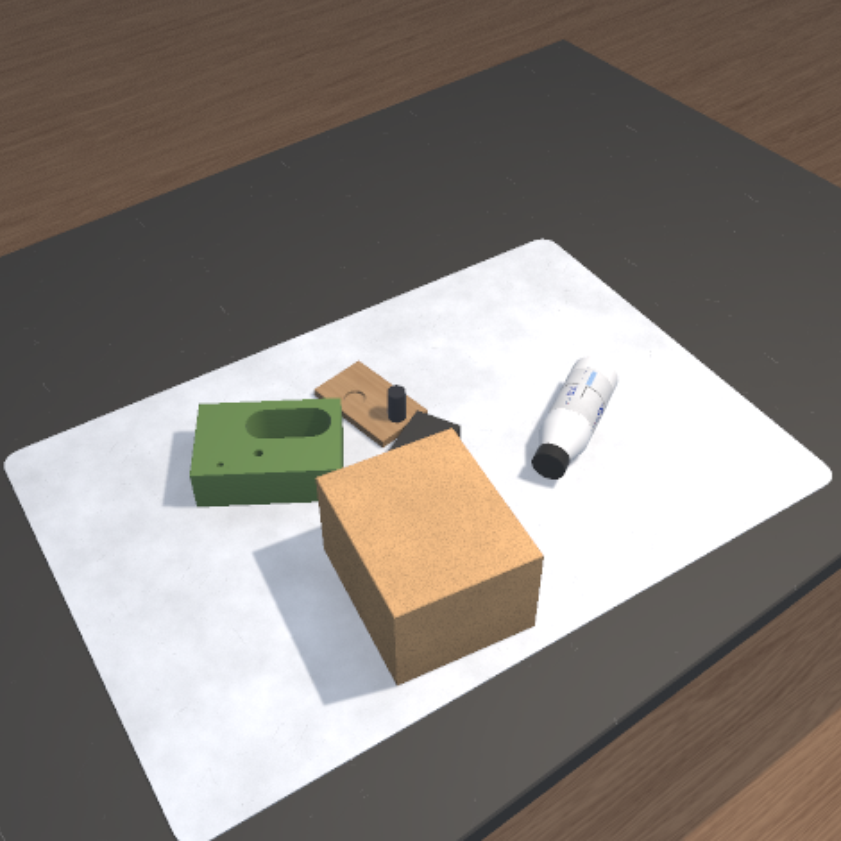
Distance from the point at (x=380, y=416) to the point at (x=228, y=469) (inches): 6
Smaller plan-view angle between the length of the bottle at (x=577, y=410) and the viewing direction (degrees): 25
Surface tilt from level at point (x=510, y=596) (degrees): 90
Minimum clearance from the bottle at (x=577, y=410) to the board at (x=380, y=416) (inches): 4
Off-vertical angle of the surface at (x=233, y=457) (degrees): 89
